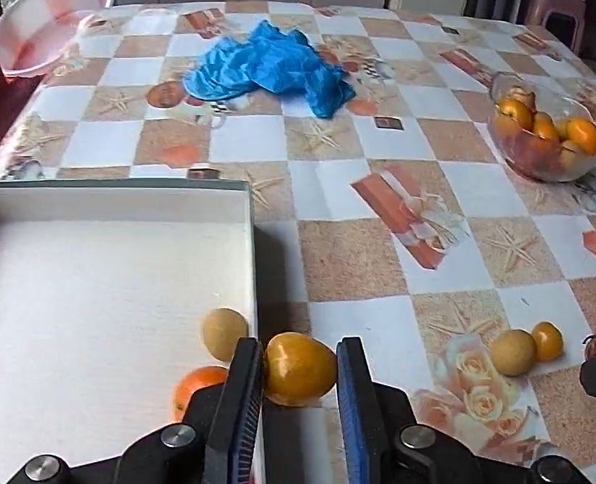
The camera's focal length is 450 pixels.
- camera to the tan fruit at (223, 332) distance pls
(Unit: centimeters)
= 21.7
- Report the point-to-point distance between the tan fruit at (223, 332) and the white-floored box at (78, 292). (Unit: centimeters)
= 9.9
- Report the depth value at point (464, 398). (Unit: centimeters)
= 22.2
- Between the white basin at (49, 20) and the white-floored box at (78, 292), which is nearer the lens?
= white-floored box
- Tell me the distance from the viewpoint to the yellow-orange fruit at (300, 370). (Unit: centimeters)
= 11.0
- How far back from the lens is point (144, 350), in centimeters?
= 22.5
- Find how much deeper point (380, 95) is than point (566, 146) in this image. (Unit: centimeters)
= 11.4
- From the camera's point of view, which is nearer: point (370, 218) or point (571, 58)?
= point (370, 218)
